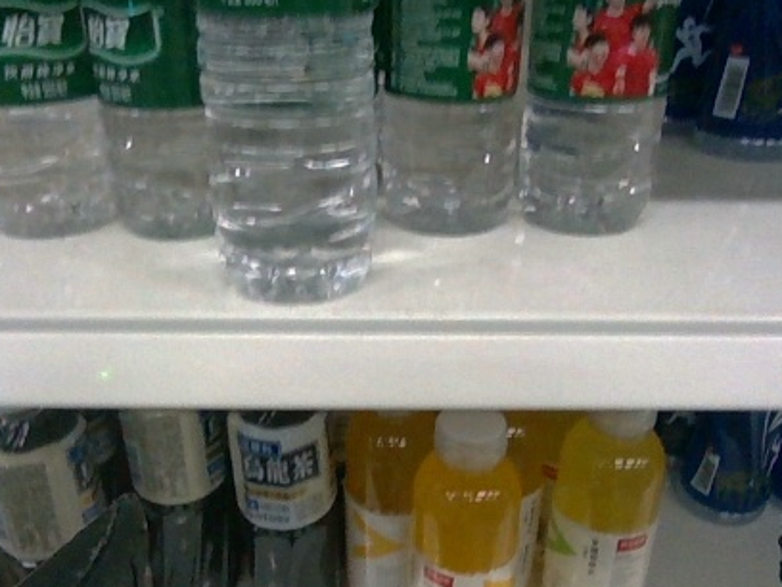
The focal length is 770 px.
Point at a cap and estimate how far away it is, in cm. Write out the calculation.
Location: (470, 438)
Edge pixels: (436, 441), (506, 441)
Apparent span = 506 − 436 = 70 px
Actual span ≈ 3.9 cm
Distance from the camera = focal length × actual span / apparent span = 770 × 3.9 / 70 = 42.9 cm
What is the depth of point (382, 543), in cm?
49.3
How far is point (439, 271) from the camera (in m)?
0.326
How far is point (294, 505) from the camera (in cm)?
46.2
